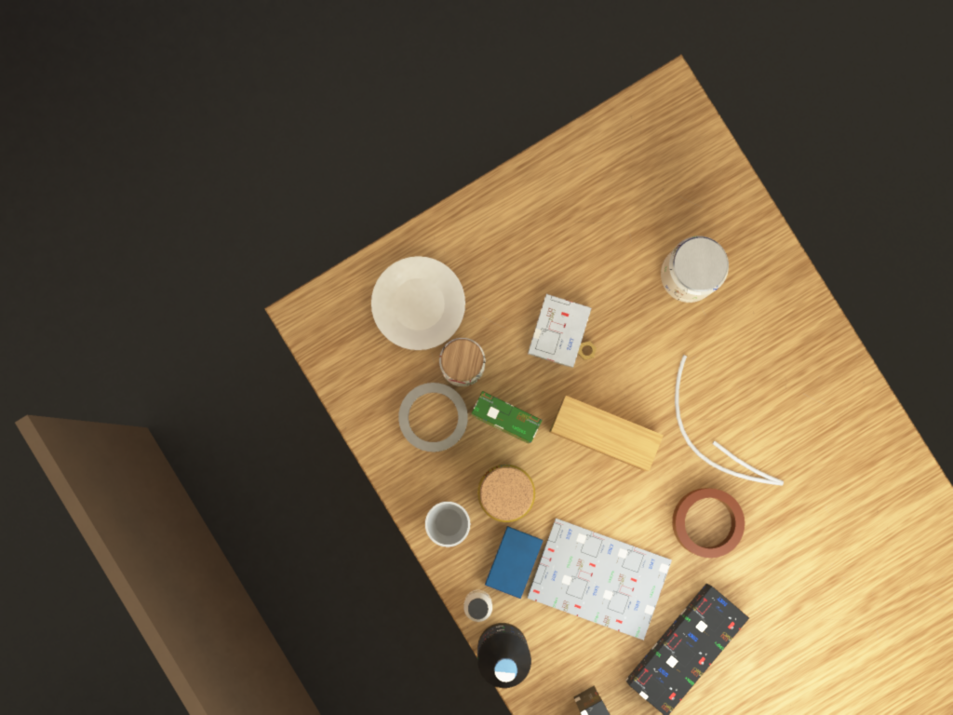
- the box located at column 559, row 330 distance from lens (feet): 9.1
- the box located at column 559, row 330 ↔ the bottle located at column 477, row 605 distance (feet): 1.4
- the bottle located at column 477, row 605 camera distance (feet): 8.7
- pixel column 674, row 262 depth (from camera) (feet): 8.7
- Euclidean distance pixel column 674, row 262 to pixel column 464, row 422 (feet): 1.3
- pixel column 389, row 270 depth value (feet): 9.1
